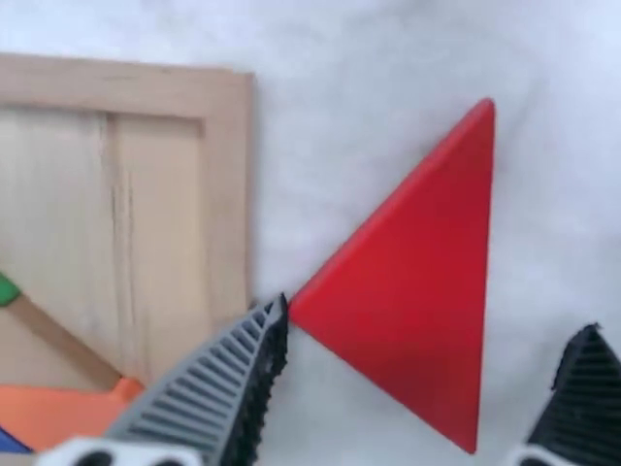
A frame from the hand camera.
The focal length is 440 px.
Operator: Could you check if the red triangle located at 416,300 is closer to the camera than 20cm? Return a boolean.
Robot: True
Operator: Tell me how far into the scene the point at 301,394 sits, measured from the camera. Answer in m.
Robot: 0.13m
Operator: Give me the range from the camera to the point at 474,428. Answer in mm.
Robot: 124mm
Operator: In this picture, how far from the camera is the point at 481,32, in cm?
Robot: 9cm
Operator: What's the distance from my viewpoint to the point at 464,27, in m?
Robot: 0.09m
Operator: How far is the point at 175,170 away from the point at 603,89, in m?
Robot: 0.10m
